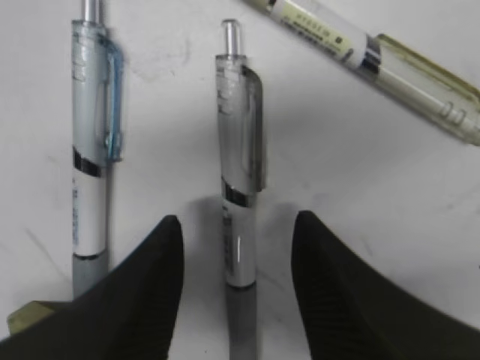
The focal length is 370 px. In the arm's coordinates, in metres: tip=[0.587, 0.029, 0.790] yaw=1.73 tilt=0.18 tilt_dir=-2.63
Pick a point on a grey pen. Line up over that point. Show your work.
Grey pen: pixel (241, 150)
Where the gripper would land: (239, 229)
Gap right in the image ≈ 0.001 m
Gap up in the image ≈ 0.029 m
Image right, in the arm's axes = (cos(yaw), sin(yaw)) = (cos(1.73), sin(1.73)) = (-0.159, 0.987)
Image up, in the arm's axes = (-sin(yaw), cos(yaw)) = (-0.987, -0.159)
Move = gap right × image right + gap up × image up = 0.001 × (-0.159, 0.987) + 0.029 × (-0.987, -0.159) = (-0.029, -0.004) m
Goal = tip + move = (0.587, 0.029) + (-0.029, -0.004) = (0.558, 0.025) m
Distance to move = √((-0.029)² + (-0.004)²) = 0.029 m
Lined up to begin with (within 0.02 m)? 0.029 ≥ 0.02, so no
